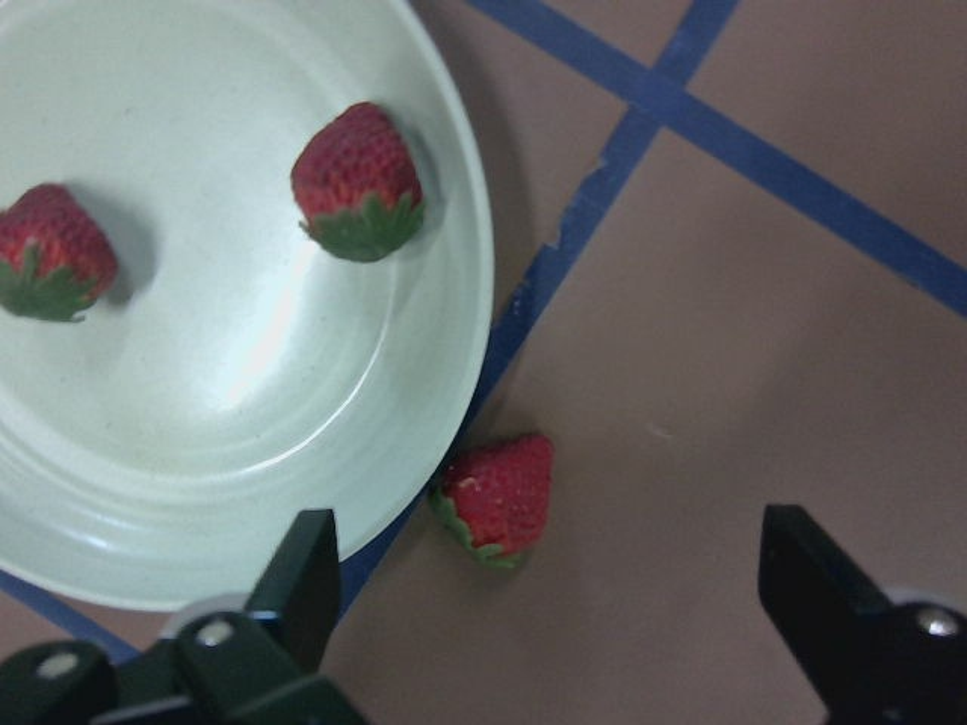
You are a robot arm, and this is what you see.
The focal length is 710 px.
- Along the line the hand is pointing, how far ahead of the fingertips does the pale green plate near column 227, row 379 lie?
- 47 millimetres
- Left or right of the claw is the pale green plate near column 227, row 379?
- Left
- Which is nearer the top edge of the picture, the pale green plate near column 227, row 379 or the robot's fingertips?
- The pale green plate near column 227, row 379
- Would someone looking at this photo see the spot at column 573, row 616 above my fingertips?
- No
